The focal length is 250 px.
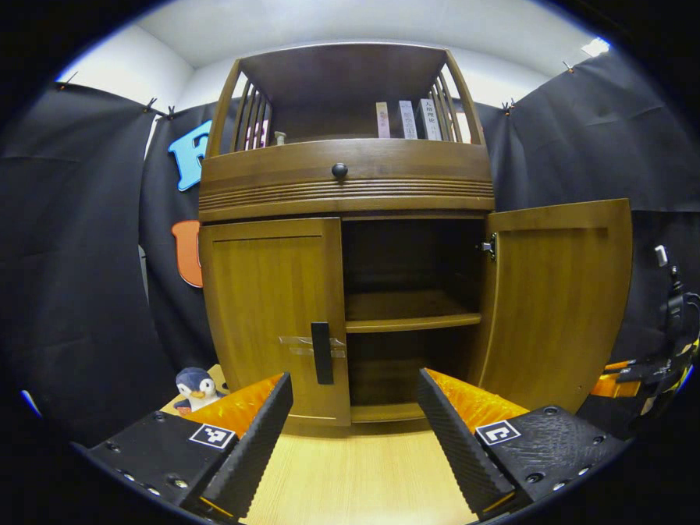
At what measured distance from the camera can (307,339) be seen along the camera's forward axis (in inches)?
16.53

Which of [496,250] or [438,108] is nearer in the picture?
[496,250]

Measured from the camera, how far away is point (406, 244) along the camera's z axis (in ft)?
2.385

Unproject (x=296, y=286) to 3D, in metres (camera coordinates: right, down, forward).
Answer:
(-0.089, 0.046, 0.409)

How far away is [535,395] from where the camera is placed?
0.221m

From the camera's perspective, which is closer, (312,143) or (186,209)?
(312,143)

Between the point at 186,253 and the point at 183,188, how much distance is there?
11.91 inches

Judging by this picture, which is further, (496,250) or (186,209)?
(186,209)

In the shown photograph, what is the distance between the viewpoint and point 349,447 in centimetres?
44.3

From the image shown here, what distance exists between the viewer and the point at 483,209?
37.6 cm

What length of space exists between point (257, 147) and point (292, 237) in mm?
460

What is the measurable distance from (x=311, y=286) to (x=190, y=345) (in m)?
0.847

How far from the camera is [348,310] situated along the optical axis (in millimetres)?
505

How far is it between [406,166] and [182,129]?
3.458 feet

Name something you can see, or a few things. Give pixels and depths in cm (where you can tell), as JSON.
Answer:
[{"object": "black handle", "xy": [321, 352], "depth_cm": 38.8}, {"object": "navy-and-white penguin toy", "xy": [196, 388], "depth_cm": 41.3}, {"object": "pale wood-grain table", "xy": [361, 481]}, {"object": "shoe cabinet", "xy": [346, 193], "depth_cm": 38.9}]

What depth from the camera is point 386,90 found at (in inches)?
23.95

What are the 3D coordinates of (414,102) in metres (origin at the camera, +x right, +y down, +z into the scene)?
(0.210, -0.609, 0.654)

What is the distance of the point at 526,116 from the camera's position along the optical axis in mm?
753
